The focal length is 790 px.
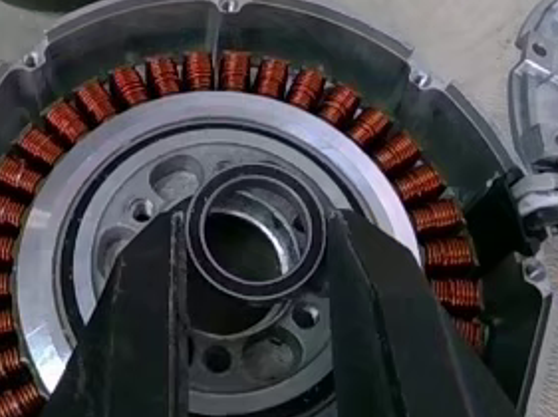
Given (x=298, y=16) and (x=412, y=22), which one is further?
(x=412, y=22)

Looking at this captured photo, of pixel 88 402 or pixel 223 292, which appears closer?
pixel 88 402

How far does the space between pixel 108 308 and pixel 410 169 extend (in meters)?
0.06

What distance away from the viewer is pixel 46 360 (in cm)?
10.0

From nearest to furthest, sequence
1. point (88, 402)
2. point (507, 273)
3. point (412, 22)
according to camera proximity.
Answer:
point (88, 402), point (507, 273), point (412, 22)

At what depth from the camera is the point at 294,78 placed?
0.12 m

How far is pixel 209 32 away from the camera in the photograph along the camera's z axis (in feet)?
0.41

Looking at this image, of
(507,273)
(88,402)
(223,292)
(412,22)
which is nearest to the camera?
(88,402)

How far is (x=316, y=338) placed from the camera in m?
0.10

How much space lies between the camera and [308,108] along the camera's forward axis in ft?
0.38

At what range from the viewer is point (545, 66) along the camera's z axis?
0.491 feet

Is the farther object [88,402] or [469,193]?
[469,193]

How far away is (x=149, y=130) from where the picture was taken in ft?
0.36

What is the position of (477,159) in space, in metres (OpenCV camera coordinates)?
(0.033, -0.008, 0.137)

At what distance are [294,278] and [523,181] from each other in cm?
5.0

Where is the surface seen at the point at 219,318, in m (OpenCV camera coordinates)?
(-0.008, 0.014, 0.102)

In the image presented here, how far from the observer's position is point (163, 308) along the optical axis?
77mm

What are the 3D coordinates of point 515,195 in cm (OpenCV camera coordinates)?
(3.7, -0.2, 13.1)

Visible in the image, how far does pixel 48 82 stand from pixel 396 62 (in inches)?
2.10

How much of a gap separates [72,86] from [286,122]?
0.04 metres

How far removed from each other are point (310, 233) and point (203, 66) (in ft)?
0.10

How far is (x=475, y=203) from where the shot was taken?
0.456 feet

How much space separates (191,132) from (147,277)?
0.04 metres
